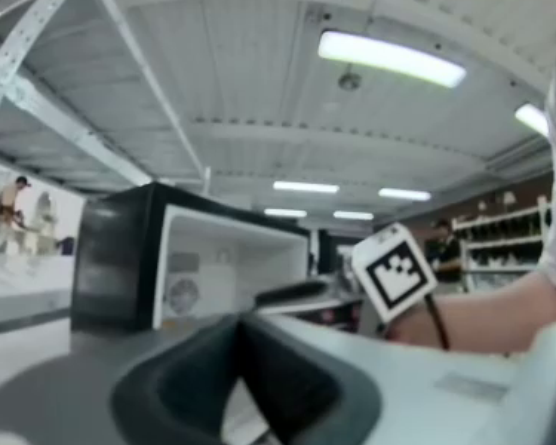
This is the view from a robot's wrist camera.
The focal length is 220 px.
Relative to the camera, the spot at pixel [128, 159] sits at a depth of 1.397 metres.
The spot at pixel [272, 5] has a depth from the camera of 1.156 metres.
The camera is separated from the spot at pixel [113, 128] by 1.012 metres.
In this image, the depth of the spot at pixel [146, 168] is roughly 1.642 metres.
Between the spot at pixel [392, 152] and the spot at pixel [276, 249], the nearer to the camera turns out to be the spot at pixel [276, 249].
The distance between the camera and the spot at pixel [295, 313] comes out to 0.224 metres.
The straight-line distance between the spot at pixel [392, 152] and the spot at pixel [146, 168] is 3.171 metres.
